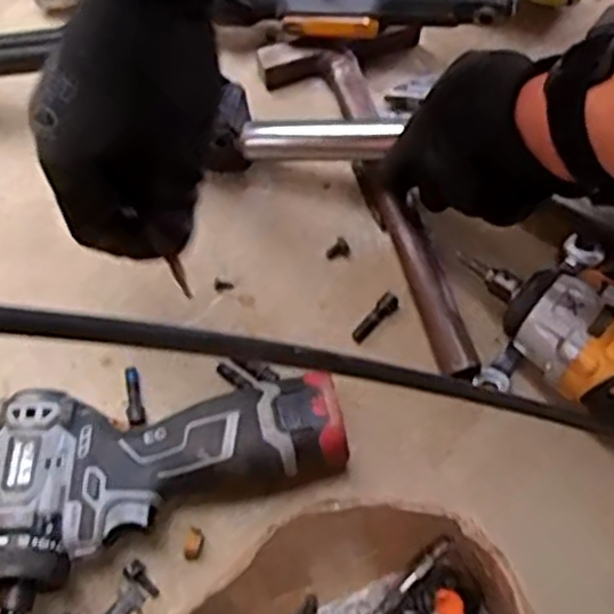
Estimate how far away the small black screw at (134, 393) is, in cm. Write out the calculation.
Opposite edges: (128, 366), (138, 426)
Physical span ≈ 3.7 cm
Span in the image = √((138 - 128)² + (426 - 366)²) = 61 px
Focal length ≈ 790 px
Depth = focal length × physical span / span in the image = 790 × 3.7 / 61 = 47.9 cm
